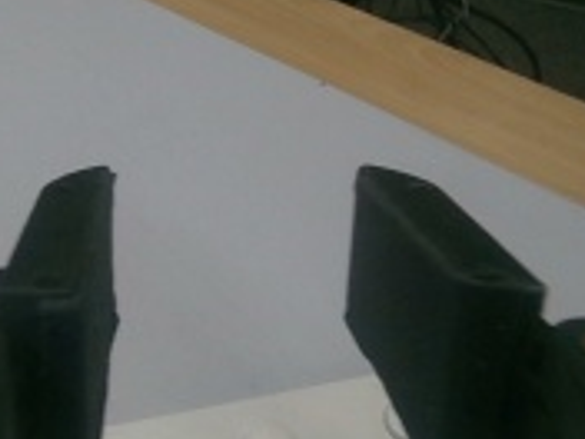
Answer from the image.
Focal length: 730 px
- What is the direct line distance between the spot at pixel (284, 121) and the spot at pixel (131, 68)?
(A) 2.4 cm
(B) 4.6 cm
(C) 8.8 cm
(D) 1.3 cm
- (C)
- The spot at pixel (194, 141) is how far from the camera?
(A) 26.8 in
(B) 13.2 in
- (B)
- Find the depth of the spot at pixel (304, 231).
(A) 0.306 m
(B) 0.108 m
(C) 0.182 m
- (A)
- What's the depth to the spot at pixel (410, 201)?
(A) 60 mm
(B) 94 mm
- (B)
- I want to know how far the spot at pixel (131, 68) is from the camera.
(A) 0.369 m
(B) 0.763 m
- (A)
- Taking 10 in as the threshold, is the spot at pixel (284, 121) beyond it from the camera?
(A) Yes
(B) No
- (A)
